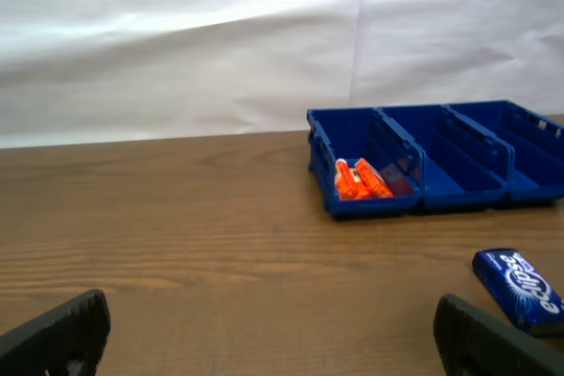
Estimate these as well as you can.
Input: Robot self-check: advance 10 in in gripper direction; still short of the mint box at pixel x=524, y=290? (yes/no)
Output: No
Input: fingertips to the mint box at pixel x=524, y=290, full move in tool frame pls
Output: Right by 7.9 in, down by 4.7 in, forward by 5.8 in
